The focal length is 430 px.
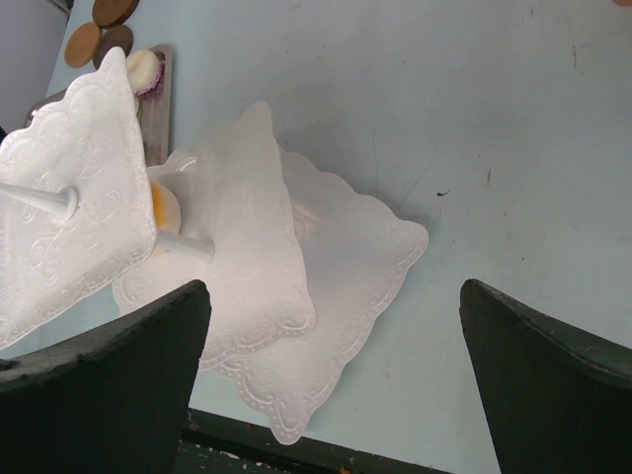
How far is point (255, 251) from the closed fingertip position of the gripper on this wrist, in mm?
187

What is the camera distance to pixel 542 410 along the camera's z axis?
3.45 inches

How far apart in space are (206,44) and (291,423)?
21.04 inches

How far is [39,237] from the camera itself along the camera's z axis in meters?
0.262

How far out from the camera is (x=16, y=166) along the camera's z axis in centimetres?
29.0

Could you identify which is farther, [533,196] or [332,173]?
[332,173]

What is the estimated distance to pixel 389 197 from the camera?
444mm

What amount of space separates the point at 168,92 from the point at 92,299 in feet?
1.040

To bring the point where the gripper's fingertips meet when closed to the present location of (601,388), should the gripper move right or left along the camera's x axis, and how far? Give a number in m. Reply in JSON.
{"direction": "right", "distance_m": 0.041}

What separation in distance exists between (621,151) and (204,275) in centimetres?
37.3

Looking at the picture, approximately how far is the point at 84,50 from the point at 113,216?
2.293 feet

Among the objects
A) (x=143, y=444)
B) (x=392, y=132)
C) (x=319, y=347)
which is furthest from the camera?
(x=392, y=132)

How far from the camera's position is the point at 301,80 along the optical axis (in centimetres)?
53.7

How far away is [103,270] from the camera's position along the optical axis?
0.224 metres

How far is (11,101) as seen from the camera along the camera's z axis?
82.2 cm

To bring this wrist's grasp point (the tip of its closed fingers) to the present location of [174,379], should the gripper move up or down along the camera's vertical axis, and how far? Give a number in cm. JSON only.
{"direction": "down", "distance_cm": 2.2}

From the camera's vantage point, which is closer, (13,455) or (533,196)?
(13,455)

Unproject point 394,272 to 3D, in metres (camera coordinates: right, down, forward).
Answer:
(0.077, 0.034, 0.411)

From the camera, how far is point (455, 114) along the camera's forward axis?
1.424ft

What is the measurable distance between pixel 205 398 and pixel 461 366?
28.4 cm

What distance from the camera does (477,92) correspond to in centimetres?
42.9

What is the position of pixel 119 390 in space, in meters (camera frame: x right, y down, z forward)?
(-0.041, 0.032, 0.091)

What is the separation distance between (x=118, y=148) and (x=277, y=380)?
293 mm

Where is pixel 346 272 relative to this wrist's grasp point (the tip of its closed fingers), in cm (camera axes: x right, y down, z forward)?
(2.5, 1.8, 28.6)

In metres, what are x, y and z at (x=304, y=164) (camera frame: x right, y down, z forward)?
(-0.012, -0.084, 0.493)

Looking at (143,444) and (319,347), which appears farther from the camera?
(319,347)

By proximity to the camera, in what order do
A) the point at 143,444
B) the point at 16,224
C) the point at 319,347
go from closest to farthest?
the point at 143,444 → the point at 16,224 → the point at 319,347
